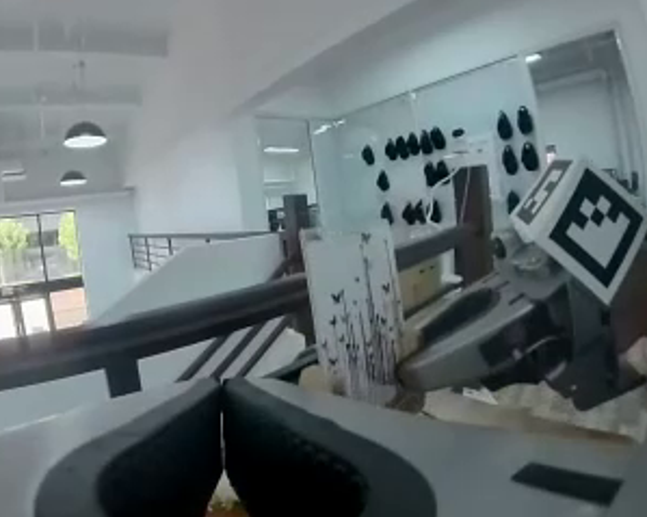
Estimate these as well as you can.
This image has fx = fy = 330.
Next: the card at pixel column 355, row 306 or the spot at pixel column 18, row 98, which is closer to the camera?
the card at pixel column 355, row 306
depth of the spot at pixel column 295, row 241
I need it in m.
2.61 meters
